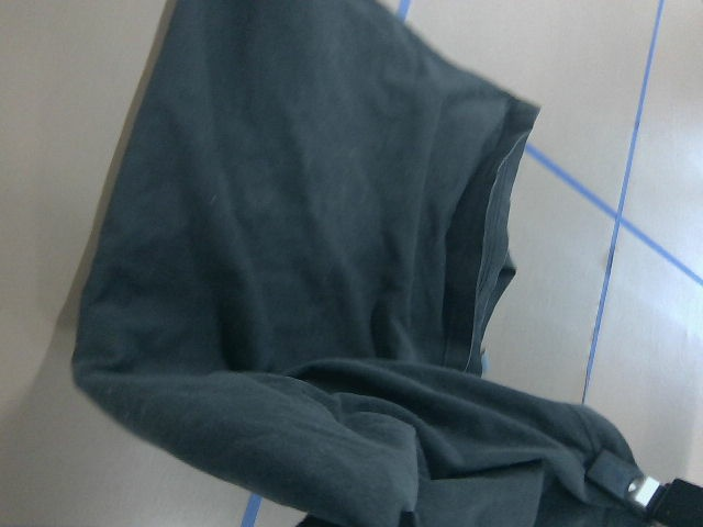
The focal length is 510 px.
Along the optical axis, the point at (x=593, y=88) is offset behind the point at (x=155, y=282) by 0.29 m.
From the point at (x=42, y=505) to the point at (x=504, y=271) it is 0.42 m.
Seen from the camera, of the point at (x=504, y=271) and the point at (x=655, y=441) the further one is the point at (x=655, y=441).
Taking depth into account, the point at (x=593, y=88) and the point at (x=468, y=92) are 0.24 m apart.
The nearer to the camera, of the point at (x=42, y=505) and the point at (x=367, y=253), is the point at (x=42, y=505).
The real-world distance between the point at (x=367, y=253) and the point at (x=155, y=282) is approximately 0.16 m.
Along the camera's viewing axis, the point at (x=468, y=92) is 0.46 m out.
